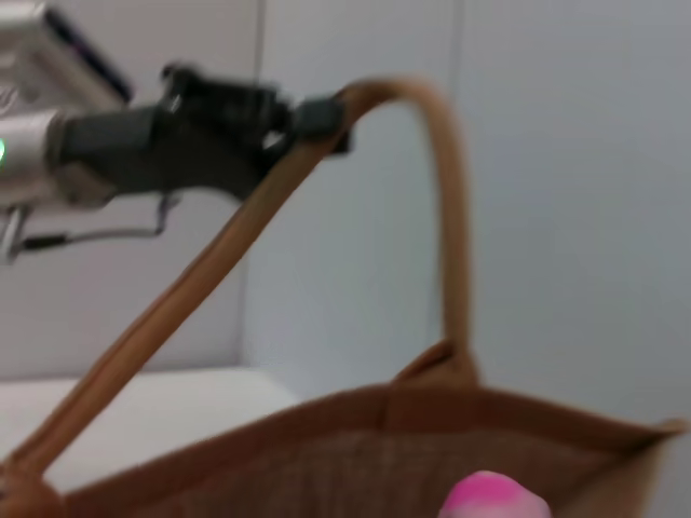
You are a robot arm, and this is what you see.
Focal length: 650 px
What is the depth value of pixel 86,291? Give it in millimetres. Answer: Roughly 890 mm.
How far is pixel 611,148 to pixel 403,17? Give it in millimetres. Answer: Roughly 302 mm.
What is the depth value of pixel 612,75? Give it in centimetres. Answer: Roughly 46.3 cm.
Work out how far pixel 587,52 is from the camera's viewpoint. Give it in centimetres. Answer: Roughly 48.1 cm.
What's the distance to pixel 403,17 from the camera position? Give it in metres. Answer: Roughly 0.674 m.
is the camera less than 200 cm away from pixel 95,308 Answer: Yes.
